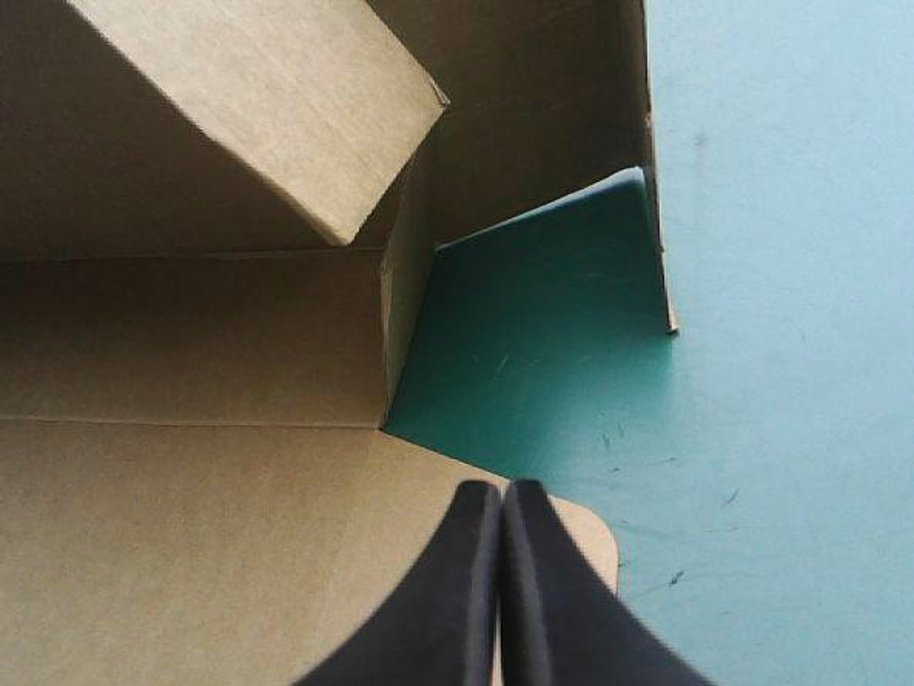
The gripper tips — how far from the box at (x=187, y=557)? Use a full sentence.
Measured at the fingertips, my distance to the box at (x=187, y=557) is 20.7 cm.
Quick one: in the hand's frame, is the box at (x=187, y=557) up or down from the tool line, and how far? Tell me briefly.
Shift 10.6 cm down.
